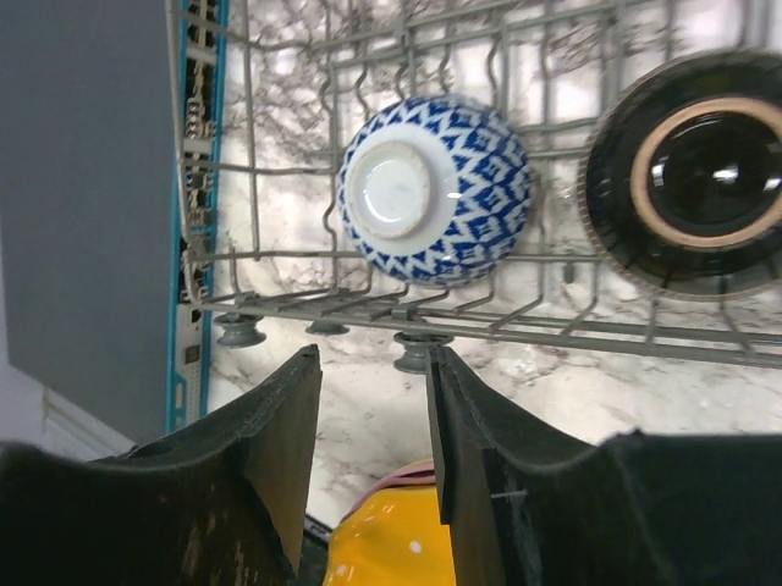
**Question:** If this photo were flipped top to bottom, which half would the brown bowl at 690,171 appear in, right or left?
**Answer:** Right.

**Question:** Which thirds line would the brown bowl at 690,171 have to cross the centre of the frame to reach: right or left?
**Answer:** Left.

